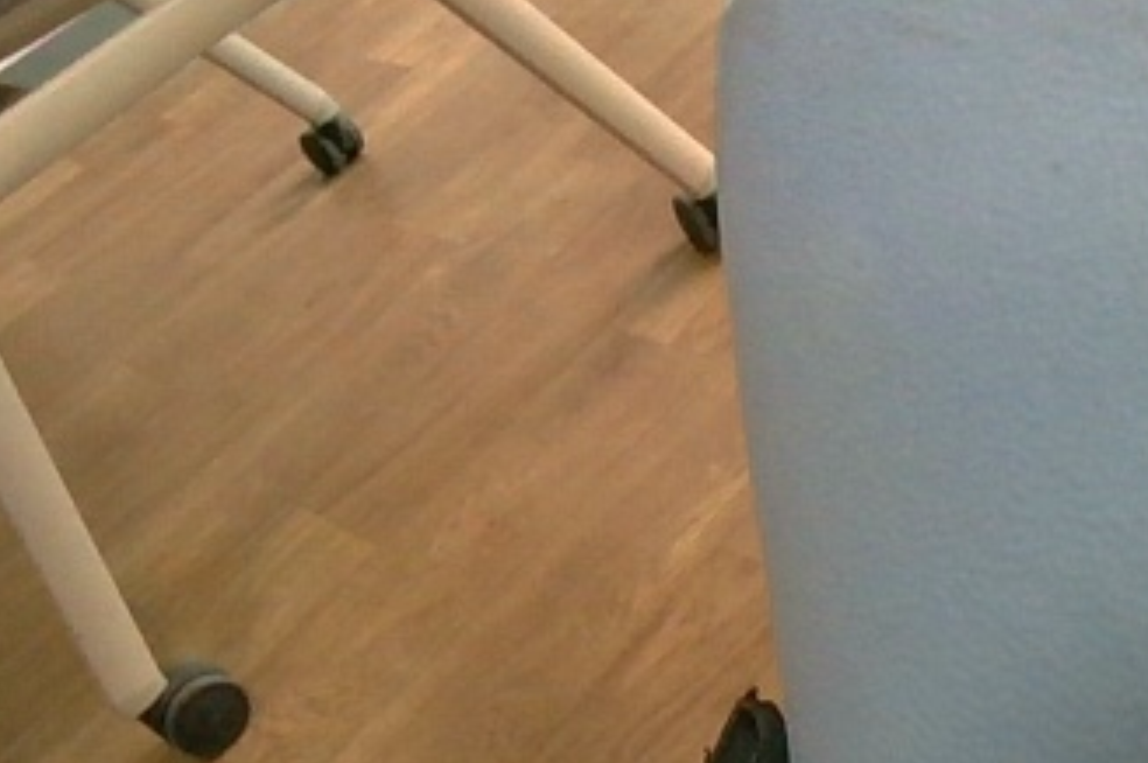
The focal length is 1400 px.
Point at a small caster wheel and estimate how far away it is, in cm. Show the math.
Pixel: (204, 708)
Endpoints: (178, 746), (222, 674)
Size in pixels = sqrt((222 - 178)^2 + (746 - 674)^2) = 84 px
Actual size: about 5.0 cm
Distance = focal length * actual size / size in pixels = 1400 * 5.0 / 84 = 83.3 cm
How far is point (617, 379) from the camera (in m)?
1.019
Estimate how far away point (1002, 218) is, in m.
0.067
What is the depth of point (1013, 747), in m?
0.067
